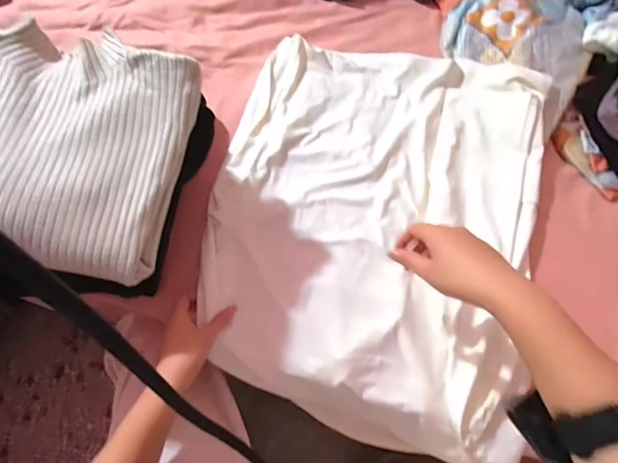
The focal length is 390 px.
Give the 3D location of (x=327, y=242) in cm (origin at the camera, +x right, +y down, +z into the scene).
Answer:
(2.3, 1.4, 54.9)

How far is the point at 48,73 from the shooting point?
44.0 cm

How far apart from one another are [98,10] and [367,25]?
1.637ft

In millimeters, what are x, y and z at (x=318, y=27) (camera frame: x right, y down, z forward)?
(15, -376, 715)

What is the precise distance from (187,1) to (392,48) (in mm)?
396

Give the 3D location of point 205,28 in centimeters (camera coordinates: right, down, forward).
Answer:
(-18.9, -37.0, 69.0)

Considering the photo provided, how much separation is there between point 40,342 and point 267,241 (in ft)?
2.528

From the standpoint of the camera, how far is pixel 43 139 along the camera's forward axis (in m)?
0.394

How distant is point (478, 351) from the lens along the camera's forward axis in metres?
0.500

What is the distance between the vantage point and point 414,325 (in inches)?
20.39

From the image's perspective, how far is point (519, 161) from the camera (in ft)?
2.007

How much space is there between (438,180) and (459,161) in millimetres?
52

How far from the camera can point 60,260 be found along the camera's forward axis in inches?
14.06

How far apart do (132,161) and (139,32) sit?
0.386 m

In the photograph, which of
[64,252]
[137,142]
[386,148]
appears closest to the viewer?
[64,252]

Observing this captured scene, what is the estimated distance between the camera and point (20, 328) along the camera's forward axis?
89.3 centimetres

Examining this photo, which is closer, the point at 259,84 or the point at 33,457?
the point at 259,84

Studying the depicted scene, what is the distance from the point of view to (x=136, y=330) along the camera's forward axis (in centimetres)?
55.3

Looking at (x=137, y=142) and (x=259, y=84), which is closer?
(x=137, y=142)

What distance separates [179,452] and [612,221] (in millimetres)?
665

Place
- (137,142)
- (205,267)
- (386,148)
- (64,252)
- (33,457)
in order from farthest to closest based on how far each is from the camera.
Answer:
1. (33,457)
2. (386,148)
3. (205,267)
4. (137,142)
5. (64,252)

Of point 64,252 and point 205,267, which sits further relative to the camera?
point 205,267

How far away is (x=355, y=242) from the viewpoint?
550 mm
